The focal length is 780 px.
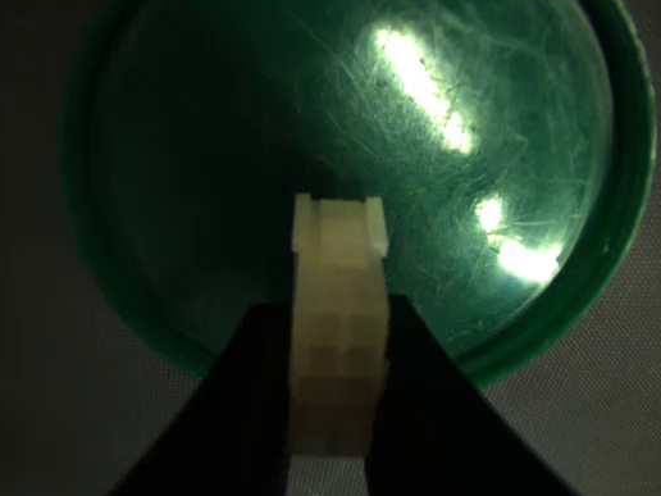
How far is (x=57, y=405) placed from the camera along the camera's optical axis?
0.506 ft

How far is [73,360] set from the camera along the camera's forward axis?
0.491 feet

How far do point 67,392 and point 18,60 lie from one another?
65 millimetres

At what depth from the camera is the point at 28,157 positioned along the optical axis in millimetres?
132

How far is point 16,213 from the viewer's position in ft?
0.447

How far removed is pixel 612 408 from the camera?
0.160 metres

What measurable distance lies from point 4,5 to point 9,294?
5.2 centimetres

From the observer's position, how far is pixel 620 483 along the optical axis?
0.550 ft

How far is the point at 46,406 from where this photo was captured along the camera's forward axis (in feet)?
0.506

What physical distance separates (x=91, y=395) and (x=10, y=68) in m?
0.064

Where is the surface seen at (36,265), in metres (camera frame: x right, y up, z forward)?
(-0.053, -0.003, 0.141)

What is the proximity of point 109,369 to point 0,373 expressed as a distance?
21 mm

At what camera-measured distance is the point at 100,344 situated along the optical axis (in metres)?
0.148

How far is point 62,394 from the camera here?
0.502 ft

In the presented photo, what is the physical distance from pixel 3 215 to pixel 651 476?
0.457 ft

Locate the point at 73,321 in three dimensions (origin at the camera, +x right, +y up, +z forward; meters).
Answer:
(-0.048, -0.014, 0.146)

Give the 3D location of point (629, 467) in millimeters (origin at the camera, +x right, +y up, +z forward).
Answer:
(62, -46, 165)
